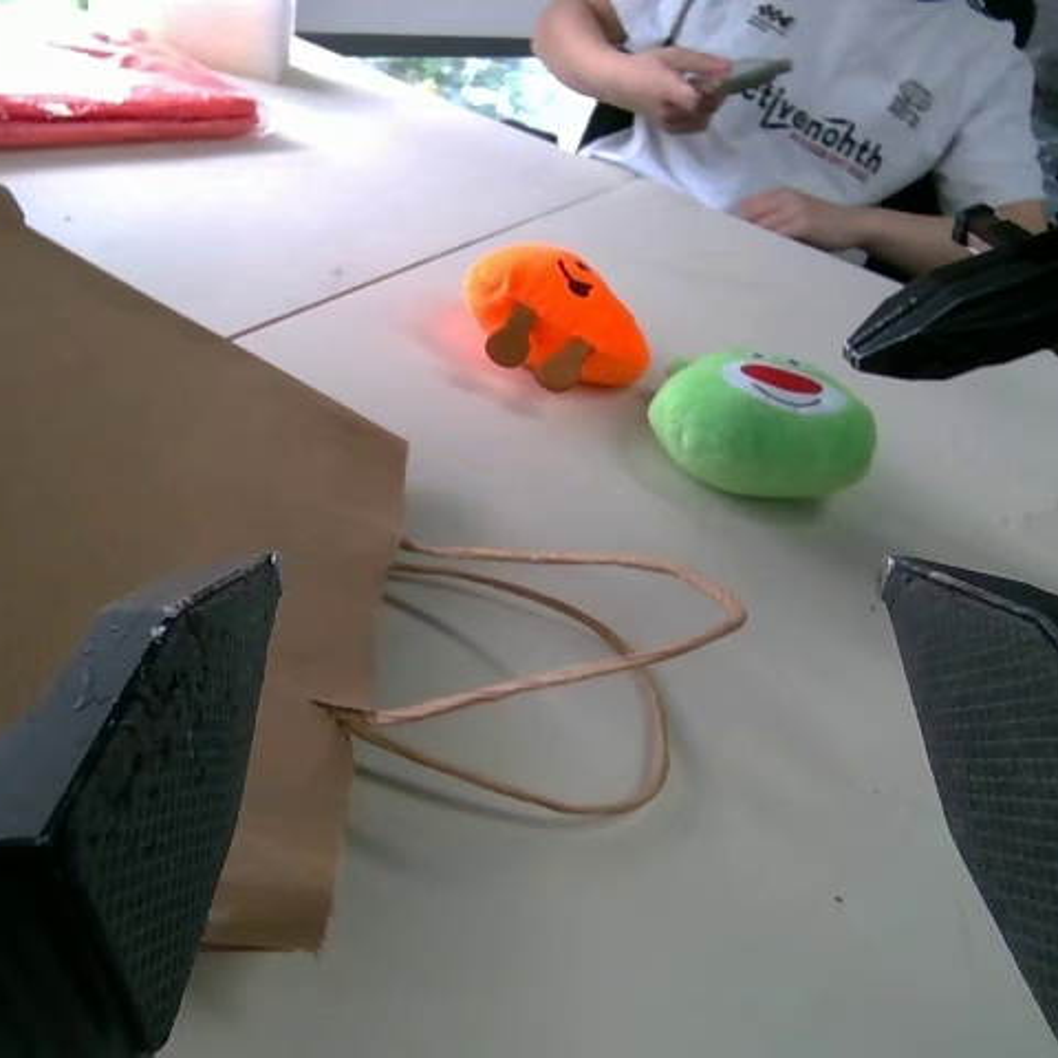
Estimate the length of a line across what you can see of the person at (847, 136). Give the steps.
Actual size ≈ 46.5 cm
Opposite edges: (594, 136), (1034, 136)
Size in pixels = 1034 - 594 = 440 px
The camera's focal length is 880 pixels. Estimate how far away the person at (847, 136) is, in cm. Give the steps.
Depth = focal length × actual size / size in pixels = 880 × 46.5 / 440 = 93.0 cm
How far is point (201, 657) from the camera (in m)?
0.08
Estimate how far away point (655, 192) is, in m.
0.71
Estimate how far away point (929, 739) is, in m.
0.09
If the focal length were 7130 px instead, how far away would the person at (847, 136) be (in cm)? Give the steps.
Depth = focal length × actual size / size in pixels = 7130 × 46.5 / 440 = 753.5 cm
